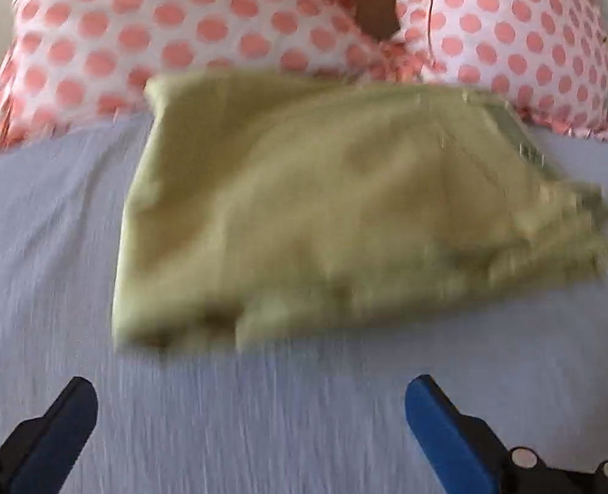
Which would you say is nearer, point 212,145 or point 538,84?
point 212,145

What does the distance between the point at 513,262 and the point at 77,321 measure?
22.5 cm

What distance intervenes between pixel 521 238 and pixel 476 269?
0.05m

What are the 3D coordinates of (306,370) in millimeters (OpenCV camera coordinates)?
(2, 52, 152)

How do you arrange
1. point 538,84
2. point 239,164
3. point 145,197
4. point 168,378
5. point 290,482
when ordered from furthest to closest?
point 538,84
point 239,164
point 145,197
point 168,378
point 290,482

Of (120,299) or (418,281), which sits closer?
(120,299)

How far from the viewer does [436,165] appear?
0.749 feet

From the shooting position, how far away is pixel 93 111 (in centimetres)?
29.7

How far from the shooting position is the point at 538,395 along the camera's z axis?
148 mm

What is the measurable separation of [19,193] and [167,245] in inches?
6.65

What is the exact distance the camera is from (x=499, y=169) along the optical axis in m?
0.25

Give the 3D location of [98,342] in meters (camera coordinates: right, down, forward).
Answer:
(-0.092, 0.042, 0.146)

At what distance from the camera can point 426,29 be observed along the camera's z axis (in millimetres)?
401

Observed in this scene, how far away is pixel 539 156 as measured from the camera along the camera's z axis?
0.918 ft

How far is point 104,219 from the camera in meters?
0.21

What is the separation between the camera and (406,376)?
15.3 centimetres

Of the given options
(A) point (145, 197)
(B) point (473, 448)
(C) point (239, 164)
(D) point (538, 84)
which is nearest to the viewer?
(B) point (473, 448)

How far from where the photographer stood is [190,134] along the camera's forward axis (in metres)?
0.22

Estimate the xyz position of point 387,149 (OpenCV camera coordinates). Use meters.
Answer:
(0.056, -0.065, 0.239)

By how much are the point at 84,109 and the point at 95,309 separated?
0.24m

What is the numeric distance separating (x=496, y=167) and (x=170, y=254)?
0.23 meters

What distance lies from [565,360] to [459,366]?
2.92 inches
